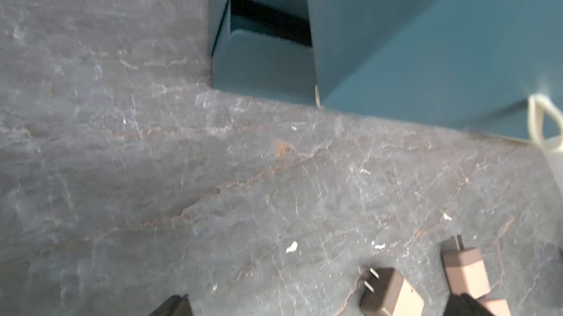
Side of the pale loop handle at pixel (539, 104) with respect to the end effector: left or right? right
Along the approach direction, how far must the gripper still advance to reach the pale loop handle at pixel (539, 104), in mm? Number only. 42
